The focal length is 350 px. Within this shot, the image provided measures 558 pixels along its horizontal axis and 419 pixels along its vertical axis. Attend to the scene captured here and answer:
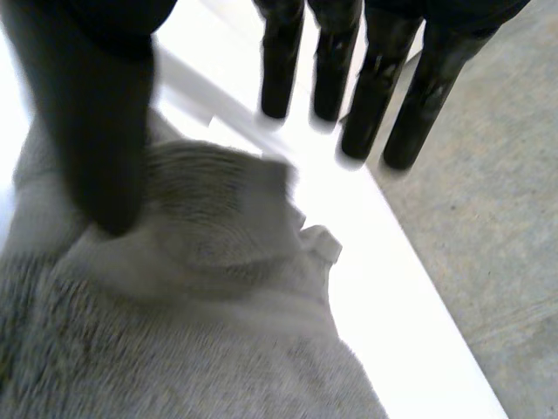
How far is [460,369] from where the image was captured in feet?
1.481

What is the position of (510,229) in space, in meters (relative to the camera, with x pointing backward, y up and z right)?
(-0.554, -0.037, 0.382)

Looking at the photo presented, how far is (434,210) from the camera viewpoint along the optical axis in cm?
65.0

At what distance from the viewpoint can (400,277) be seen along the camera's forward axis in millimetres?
495

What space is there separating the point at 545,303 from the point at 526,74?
0.401 m

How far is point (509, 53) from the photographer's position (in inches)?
25.38

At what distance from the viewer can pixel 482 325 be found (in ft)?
1.768

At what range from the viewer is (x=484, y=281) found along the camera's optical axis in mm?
557

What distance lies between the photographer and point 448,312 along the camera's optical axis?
572 millimetres

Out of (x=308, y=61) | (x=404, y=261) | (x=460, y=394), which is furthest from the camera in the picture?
(x=308, y=61)

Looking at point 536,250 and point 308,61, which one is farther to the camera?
point 308,61

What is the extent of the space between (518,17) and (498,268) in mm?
488

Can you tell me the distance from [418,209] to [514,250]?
0.178m

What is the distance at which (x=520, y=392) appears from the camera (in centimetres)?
48.3

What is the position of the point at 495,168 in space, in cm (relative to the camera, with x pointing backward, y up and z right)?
(-59.8, 6.8, 38.6)

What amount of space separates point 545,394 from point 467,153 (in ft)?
1.303

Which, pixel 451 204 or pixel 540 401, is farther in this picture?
pixel 451 204
